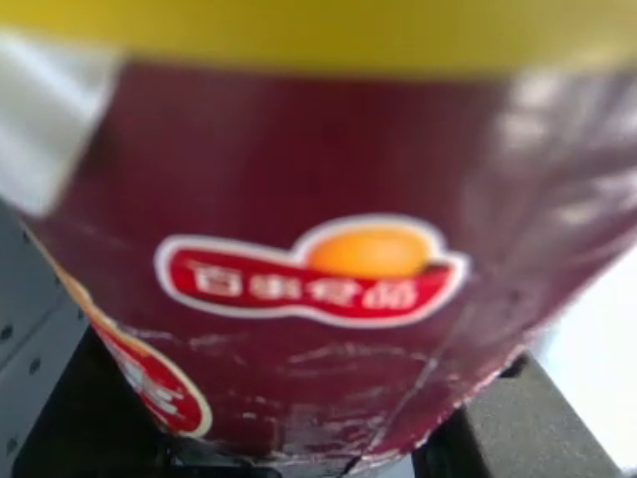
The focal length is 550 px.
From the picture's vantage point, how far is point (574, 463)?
0.076m

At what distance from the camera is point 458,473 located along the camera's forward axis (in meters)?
0.078

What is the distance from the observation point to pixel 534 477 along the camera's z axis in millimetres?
73

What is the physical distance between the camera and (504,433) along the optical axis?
3.07 inches

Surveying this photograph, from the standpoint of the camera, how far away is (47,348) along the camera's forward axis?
0.170 m
